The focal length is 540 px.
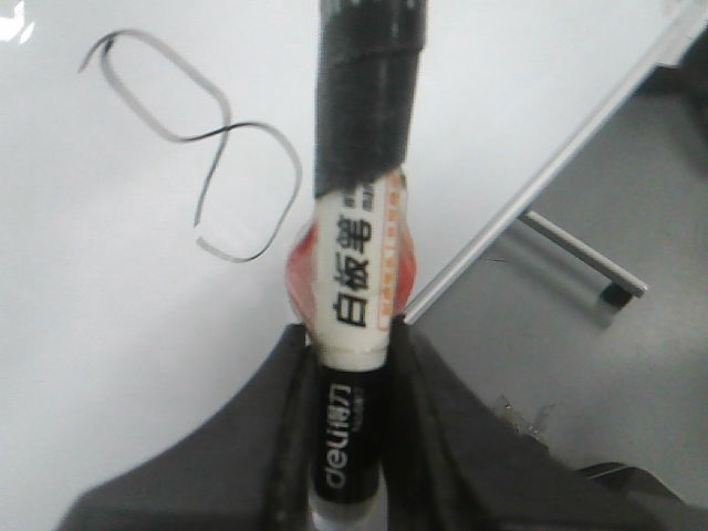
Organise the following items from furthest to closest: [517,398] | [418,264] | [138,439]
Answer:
[517,398] → [418,264] → [138,439]

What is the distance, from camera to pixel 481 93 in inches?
16.82

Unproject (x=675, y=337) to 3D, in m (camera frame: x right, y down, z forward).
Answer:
(0.700, 0.212, 1.196)

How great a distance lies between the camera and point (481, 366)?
1172mm

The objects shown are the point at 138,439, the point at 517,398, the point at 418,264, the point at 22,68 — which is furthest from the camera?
the point at 517,398

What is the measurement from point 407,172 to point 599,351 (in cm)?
96.9

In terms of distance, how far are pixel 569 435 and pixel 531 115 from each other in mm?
841

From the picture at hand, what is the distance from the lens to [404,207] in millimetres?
108

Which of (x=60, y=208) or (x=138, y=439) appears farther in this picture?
(x=138, y=439)

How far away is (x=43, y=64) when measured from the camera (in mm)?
259

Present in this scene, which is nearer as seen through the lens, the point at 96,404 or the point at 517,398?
the point at 96,404

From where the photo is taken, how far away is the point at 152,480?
6.4 centimetres

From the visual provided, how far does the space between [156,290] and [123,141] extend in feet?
0.278

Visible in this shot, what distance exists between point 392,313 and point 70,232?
0.227 m

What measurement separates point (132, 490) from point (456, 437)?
1.68 inches

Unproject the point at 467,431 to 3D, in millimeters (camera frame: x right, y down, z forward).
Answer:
(16, 28, 80)

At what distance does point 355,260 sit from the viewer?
10.2 cm

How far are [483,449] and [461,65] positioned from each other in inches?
14.85

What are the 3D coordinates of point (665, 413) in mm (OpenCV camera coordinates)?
(631, 350, 1113)

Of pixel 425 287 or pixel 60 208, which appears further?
pixel 425 287

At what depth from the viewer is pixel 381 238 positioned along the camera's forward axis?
0.336 ft

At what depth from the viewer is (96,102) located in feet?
0.902

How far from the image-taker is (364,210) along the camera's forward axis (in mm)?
100
